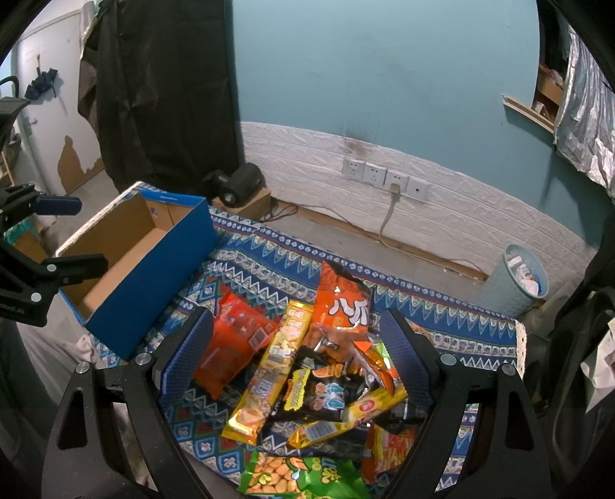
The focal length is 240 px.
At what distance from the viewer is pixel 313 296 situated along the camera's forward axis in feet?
1.28

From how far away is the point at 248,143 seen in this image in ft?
3.33

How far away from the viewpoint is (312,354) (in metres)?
0.27

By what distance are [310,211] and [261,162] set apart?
1.087 ft

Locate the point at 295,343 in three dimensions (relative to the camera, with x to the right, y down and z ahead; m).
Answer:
(-0.003, 0.130, 0.305)

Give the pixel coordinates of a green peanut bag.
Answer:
(304, 476)

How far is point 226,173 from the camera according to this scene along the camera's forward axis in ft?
3.37

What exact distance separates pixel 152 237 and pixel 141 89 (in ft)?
1.63

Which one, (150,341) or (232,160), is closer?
(150,341)

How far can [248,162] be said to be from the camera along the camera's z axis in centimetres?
109.5

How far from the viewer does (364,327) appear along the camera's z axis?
29.0cm

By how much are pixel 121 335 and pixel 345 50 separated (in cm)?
92.1

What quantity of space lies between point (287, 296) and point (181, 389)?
1.043ft

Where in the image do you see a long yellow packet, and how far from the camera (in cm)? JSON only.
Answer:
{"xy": [273, 369], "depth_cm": 27.7}

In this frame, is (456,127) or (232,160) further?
(232,160)

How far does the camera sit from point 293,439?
202 mm

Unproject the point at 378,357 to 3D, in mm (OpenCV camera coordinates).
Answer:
(92, 125, 241)

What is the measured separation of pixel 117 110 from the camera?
20.27 inches

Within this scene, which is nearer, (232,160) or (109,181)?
(232,160)
